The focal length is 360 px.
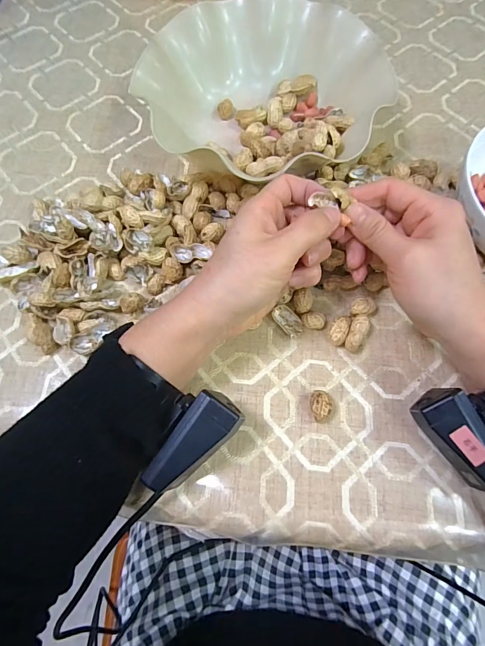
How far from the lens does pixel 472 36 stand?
1.375 feet

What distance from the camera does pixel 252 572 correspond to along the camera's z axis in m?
0.405

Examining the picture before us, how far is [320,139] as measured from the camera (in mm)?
283

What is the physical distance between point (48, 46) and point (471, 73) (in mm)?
501

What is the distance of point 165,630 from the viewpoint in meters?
0.375

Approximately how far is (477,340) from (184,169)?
0.304 m

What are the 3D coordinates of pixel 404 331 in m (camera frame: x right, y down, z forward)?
(0.135, 0.007, 0.289)

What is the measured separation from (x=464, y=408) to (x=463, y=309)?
65mm

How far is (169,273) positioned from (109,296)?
0.183 ft

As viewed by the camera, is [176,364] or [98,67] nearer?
[176,364]

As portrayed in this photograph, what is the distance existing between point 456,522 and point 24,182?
0.478 metres

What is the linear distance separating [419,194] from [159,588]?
1.508 ft

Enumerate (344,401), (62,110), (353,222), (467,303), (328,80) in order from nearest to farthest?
1. (467,303)
2. (353,222)
3. (344,401)
4. (328,80)
5. (62,110)

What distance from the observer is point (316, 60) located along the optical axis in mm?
364

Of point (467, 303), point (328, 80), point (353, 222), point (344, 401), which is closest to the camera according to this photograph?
point (467, 303)

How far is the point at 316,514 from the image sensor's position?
242mm

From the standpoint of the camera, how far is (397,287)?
0.746ft

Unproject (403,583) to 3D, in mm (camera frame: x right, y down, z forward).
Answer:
(182, 293, 391)

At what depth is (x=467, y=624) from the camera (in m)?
0.370

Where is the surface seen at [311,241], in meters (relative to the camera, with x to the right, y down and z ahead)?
(0.043, -0.051, 0.219)

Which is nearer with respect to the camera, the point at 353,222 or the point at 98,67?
the point at 353,222

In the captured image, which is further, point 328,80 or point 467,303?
point 328,80

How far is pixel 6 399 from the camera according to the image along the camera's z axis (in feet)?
0.939
